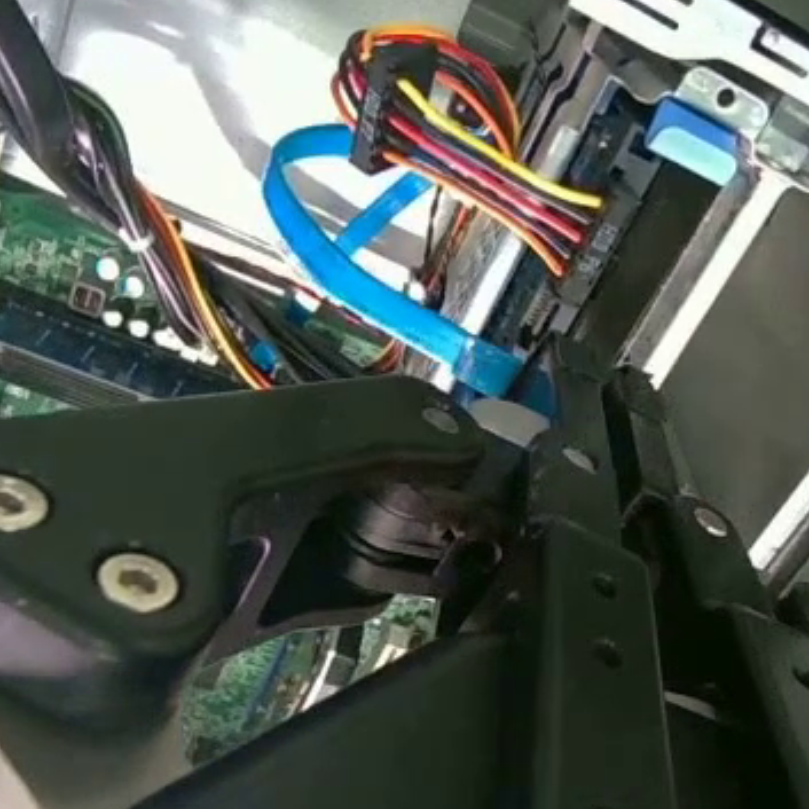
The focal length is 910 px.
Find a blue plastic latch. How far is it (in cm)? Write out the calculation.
Pixel: (681, 136)
Edges: (655, 121), (737, 162)
Span in pixels = √((737 − 655)² + (162 − 121)²) = 92 px
True span ≈ 1.7 cm
Depth = focal length × true span ÷ span in pixels = 910 × 1.7 ÷ 92 = 16.8 cm
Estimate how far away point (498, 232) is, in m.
0.198
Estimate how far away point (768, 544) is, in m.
0.203
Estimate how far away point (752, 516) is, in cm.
24.8
